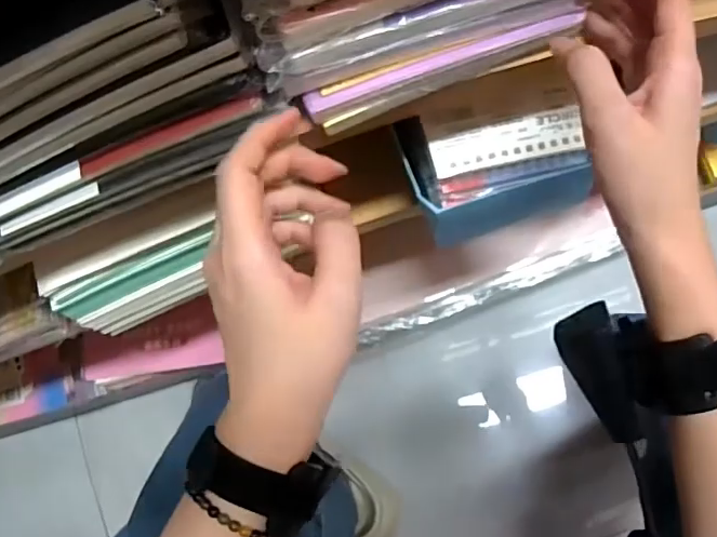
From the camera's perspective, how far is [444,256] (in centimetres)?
67.1

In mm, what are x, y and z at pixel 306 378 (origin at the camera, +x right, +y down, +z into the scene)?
(-21, 45, 272)

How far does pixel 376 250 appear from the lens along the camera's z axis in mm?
640

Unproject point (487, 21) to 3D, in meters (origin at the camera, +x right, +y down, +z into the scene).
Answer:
(0.060, -0.116, 0.291)

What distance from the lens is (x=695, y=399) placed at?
0.870ft

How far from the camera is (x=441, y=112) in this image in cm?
40.1

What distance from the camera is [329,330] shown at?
269 mm

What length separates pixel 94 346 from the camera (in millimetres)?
684

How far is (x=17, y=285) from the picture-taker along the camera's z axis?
0.451 metres

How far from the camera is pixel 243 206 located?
26.1 centimetres

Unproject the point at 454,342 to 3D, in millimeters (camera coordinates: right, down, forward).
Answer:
(117, 89, 798)

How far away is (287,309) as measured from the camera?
0.263 m
